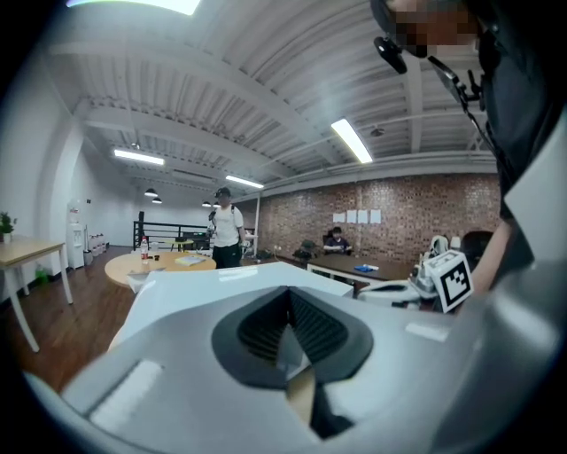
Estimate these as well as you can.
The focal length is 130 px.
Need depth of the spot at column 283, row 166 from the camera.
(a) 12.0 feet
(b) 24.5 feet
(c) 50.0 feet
a
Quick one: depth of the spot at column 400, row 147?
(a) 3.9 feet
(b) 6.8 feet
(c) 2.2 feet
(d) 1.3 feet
b
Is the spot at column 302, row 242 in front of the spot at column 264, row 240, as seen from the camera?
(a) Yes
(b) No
a
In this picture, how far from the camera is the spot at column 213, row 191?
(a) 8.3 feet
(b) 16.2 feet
b
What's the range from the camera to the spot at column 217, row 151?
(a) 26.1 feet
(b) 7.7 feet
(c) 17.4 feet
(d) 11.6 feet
b
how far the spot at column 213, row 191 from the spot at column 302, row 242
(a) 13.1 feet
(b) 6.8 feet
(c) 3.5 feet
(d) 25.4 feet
a
